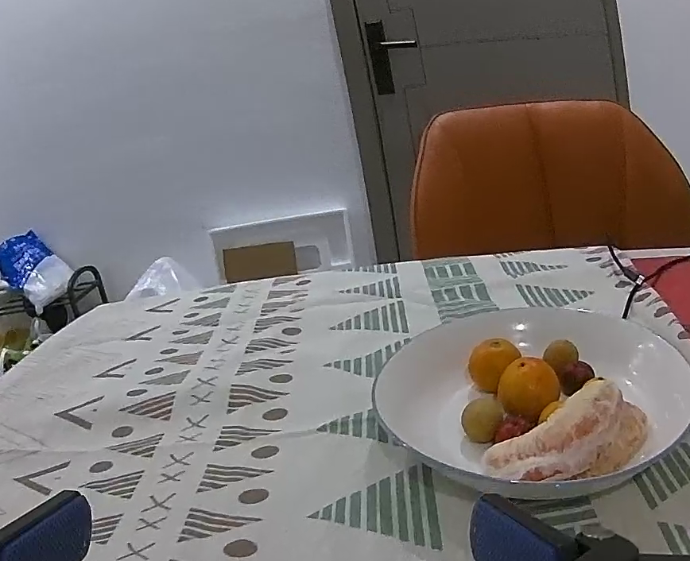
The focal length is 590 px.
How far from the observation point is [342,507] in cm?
31.0

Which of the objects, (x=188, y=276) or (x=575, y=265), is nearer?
(x=575, y=265)

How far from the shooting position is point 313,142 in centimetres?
181.0

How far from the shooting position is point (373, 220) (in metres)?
1.870

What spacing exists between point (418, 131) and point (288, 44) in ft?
1.554

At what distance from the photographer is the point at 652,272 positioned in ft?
1.858

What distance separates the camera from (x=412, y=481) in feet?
1.057

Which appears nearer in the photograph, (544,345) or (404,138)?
(544,345)

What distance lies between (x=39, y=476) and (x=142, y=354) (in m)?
0.194

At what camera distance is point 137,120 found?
1.831 meters

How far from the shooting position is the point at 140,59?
1763mm

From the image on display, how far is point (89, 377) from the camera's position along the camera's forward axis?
52.7 cm

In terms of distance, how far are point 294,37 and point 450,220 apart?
1124 millimetres

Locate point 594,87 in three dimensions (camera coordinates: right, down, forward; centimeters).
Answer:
(77.4, -61.0, 165.6)

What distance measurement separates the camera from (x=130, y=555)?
0.945 feet

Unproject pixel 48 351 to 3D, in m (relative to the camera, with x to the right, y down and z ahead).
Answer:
(-0.338, 0.075, 0.614)

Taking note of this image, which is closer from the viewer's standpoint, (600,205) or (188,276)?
(600,205)

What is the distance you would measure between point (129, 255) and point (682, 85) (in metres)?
1.803

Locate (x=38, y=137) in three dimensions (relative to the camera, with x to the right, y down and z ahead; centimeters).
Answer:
(-106.6, -53.9, 187.1)

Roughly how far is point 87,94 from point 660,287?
184.6cm

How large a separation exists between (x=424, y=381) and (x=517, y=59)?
5.070ft

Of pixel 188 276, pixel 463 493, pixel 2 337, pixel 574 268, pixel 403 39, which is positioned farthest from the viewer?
pixel 2 337

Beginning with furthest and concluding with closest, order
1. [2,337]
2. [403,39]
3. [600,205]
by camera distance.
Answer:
[2,337] > [403,39] > [600,205]
